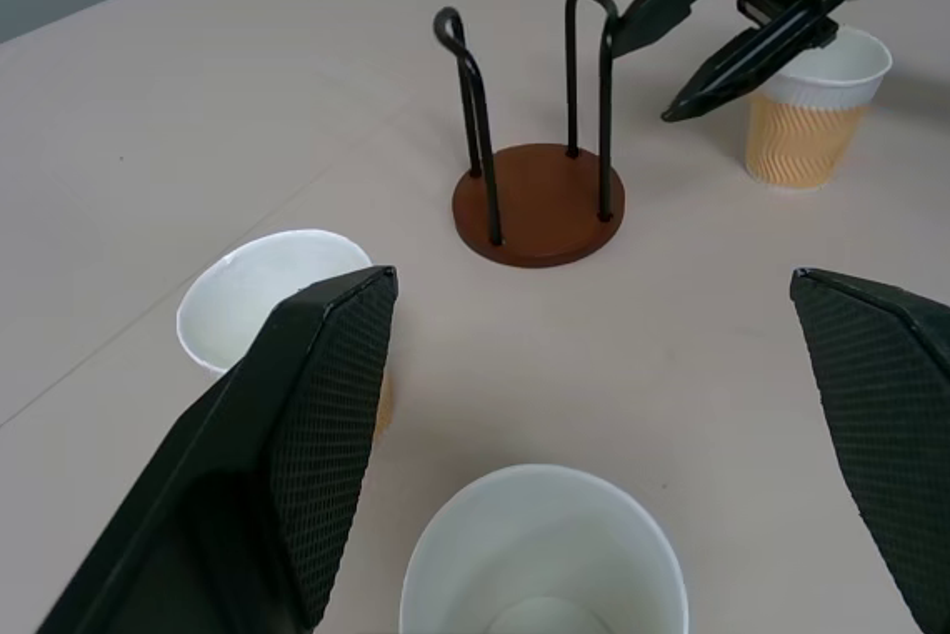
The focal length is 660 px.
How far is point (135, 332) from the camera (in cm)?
34.3
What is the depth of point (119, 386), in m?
0.320
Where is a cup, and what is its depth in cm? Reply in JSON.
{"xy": [540, 549], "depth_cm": 22.3}
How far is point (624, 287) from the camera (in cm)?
35.3
